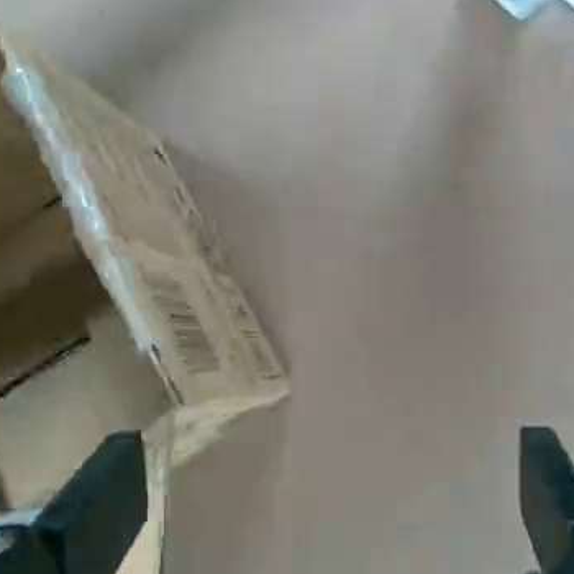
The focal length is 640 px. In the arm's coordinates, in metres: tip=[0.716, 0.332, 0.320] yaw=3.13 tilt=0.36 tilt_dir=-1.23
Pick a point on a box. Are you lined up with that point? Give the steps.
Box: at (45, 300)
Spot straight below the gripper: (419, 380)
Error right in the image ≈ -0.294 m
Error up in the image ≈ 0.060 m
Image right, in the arm's axes = (cos(yaw), sin(yaw)) = (cos(3.13), sin(3.13)) = (-1.000, 0.012)
Image up, in the arm's axes = (-sin(yaw), cos(yaw)) = (-0.012, -1.000)
Move = error right * image right + error up * image up = -0.294 * (-1.000, 0.012) + 0.060 * (-0.012, -1.000) = (0.293, -0.064) m
New position = tip + move = (0.716, 0.332) + (0.293, -0.064) = (1.009, 0.268) m
Distance to move = sqrt(0.293^2 + (-0.064)^2) = 0.300 m
Lined up (within 0.02 m)? 0.300 >= 0.02, so no
